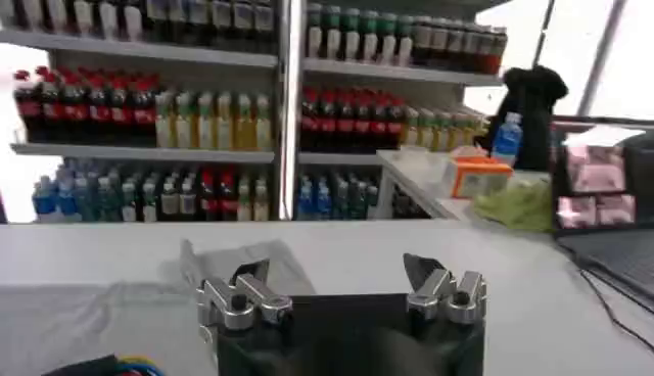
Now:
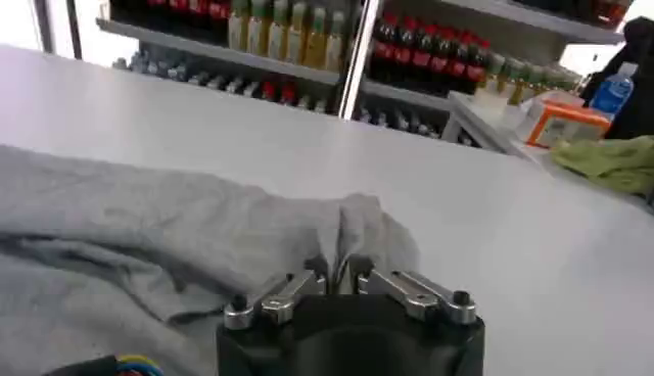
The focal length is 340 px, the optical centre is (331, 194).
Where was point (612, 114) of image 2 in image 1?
[512, 156]
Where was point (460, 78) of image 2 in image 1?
[384, 134]
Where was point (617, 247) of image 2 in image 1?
[538, 301]
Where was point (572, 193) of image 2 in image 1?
[496, 248]
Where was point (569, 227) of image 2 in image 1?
[498, 290]
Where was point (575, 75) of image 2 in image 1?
[478, 113]
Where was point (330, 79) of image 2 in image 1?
[266, 158]
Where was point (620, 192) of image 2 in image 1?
[533, 233]
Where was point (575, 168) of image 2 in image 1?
[493, 217]
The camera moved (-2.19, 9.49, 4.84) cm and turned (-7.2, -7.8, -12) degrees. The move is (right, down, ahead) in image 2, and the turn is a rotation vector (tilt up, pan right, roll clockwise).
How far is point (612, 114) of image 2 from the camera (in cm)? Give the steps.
Match in image 1: (512, 156)
Lens distortion: small
With the camera's turn undone = (512, 156) rotated by (7.2, 7.8, 12) degrees = (589, 155)
Parallax in y = 155 - 114 = 41 px
Pixels from centre = 155 - 194 = -39 px
Depth = (focal length × move down - pixels from centre × move ahead) / parallax = (340 × 9.49 - (-39) × 4.84) / 41 = (3226.6 - (-188.76)) / 41 = 3415.36 / 41 = 83.3 cm
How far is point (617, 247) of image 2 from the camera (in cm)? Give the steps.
Match in image 1: (538, 301)
Lens distortion: small
With the camera's turn undone = (538, 301) rotated by (7.2, 7.8, 12) degrees = (572, 311)
Parallax in y = 311 - 247 = 64 px
Pixels from centre = 311 - 194 = 117 px
Depth = (focal length × move down - pixels from centre × move ahead) / parallax = (340 × 9.49 - 117 × 4.84) / 64 = (3226.6 - 566.28) / 64 = 2660.32 / 64 = 41.6 cm
